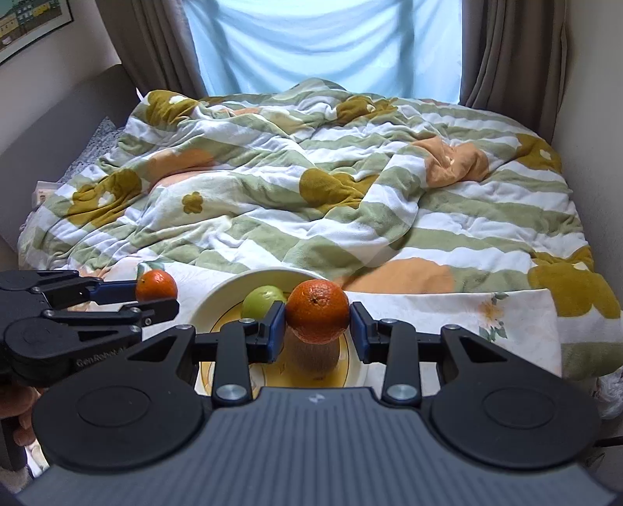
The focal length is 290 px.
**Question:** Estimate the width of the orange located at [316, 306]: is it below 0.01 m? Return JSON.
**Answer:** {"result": false}

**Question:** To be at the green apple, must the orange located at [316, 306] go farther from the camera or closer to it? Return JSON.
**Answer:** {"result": "farther"}

